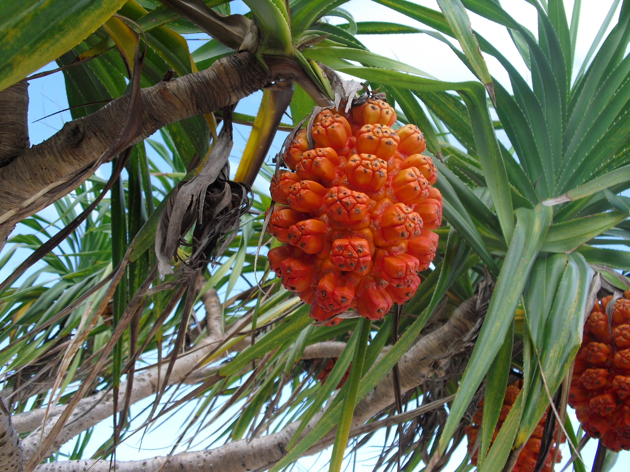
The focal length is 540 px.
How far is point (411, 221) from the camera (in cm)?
44.6
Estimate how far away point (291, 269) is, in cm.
45.2
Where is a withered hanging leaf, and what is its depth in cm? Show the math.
Position in the image: (203, 209)
Edges: (162, 276), (230, 110)
Size in the image = √((230 - 162)² + (276 - 110)²) = 179 px
Actual size ≈ 17.0 cm
Distance from the camera = focal length × actual size / size in the image = 540 × 17.0 / 179 = 51.3 cm
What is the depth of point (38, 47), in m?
0.325
